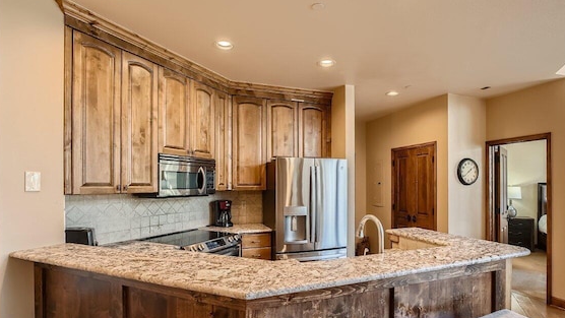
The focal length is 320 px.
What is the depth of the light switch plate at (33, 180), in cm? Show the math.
Endpoints: (32, 171), (32, 192)
True size ≈ 12.6 cm
Apparent size = 192 − 171 = 21 px
Distance from the camera = focal length × true size ÷ apparent size = 320 × 12.6 ÷ 21 = 192.0 cm
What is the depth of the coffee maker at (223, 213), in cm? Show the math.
Endpoints: (222, 199), (222, 227)
True size ≈ 33.4 cm
Apparent size = 227 − 199 = 28 px
Distance from the camera = focal length × true size ÷ apparent size = 320 × 33.4 ÷ 28 = 381.7 cm
